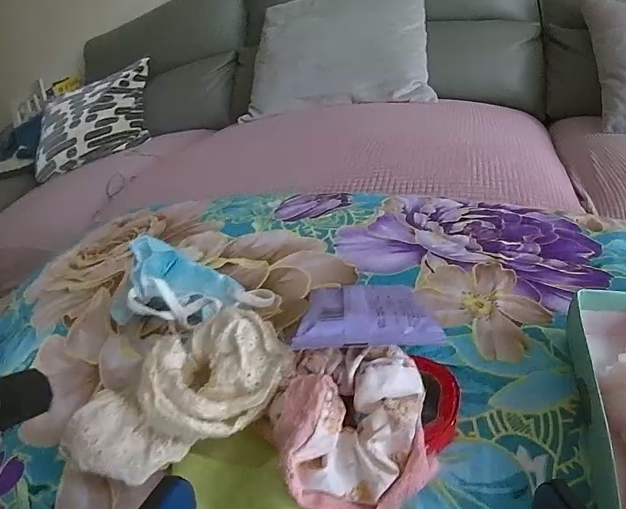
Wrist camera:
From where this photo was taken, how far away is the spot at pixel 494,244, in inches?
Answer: 11.0 in.
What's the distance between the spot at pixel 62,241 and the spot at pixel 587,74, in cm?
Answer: Looks like 112.7 cm.
